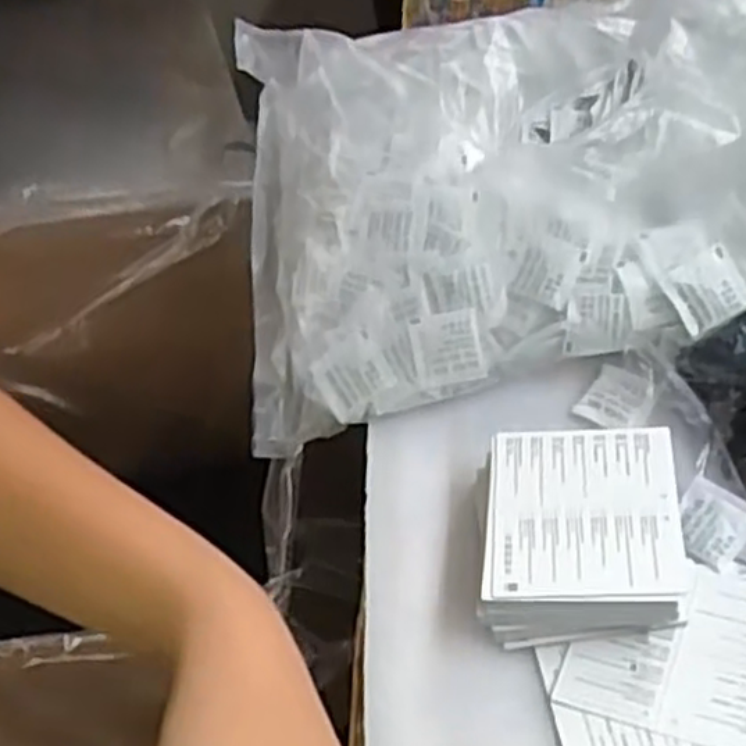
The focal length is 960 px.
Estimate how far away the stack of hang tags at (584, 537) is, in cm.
47.9
